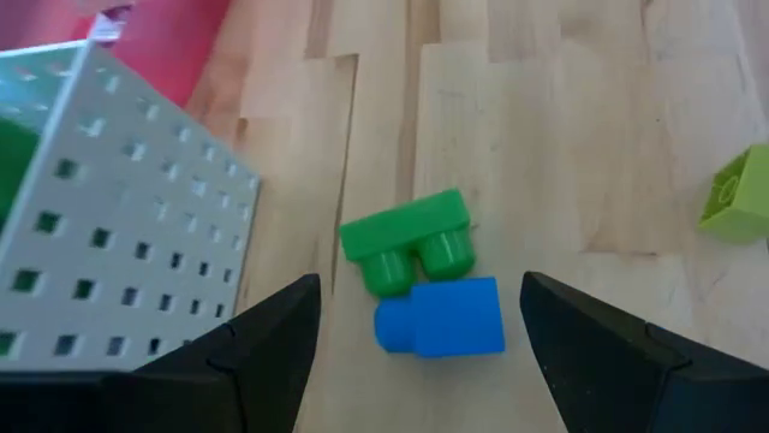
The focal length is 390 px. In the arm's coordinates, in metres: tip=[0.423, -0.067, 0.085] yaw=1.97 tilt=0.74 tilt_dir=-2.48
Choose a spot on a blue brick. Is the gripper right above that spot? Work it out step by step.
Blue brick: at (441, 320)
Going straight down, the gripper lands at: (446, 316)
Gap right in the picture ≈ -0.002 m
Gap up in the picture ≈ -0.002 m
Picture right, in the arm's axes = (cos(yaw), sin(yaw)) = (cos(1.97), sin(1.97)) = (-0.389, 0.921)
Picture up, in the arm's axes = (-sin(yaw), cos(yaw)) = (-0.921, -0.389)
Move = gap right × picture right + gap up × picture up = -0.002 × (-0.389, 0.921) + (-0.002) × (-0.921, -0.389) = (0.003, -0.001) m
Target = tip + move = (0.423, -0.067) + (0.003, -0.001) = (0.426, -0.068) m
Length of the move = √(0.003² + (-0.001)²) = 0.003 m
Lined up (within 0.02 m)? 0.003 < 0.02, so yes
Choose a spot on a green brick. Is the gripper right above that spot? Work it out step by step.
Green brick: at (407, 242)
Going straight down, the gripper lands at: (446, 316)
Gap right in the picture ≈ -0.017 m
Gap up in the picture ≈ 0.035 m
Picture right, in the arm's axes = (cos(yaw), sin(yaw)) = (cos(1.97), sin(1.97)) = (-0.389, 0.921)
Picture up, in the arm's axes = (-sin(yaw), cos(yaw)) = (-0.921, -0.389)
Move = gap right × picture right + gap up × picture up = -0.017 × (-0.389, 0.921) + 0.035 × (-0.921, -0.389) = (-0.026, -0.029) m
Target = tip + move = (0.423, -0.067) + (-0.026, -0.029) = (0.397, -0.096) m
Length of the move = √((-0.026)² + (-0.029)²) = 0.039 m
Lined up (within 0.02 m)? 0.039 ≥ 0.02, so no
